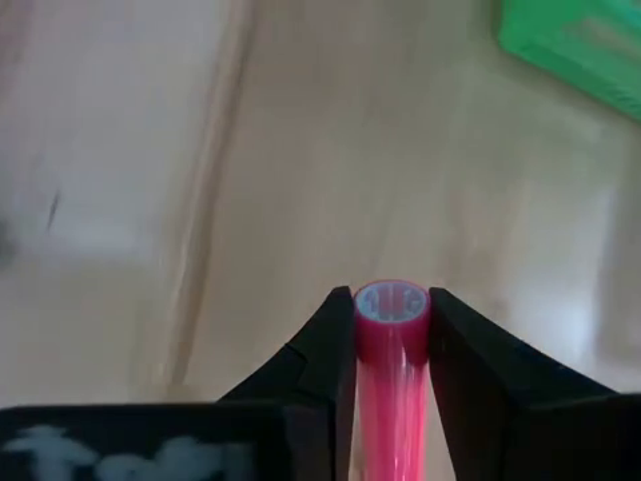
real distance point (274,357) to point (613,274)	18.1 cm
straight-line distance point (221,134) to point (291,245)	4.1 cm
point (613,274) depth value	18.5 cm
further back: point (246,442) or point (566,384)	point (566,384)
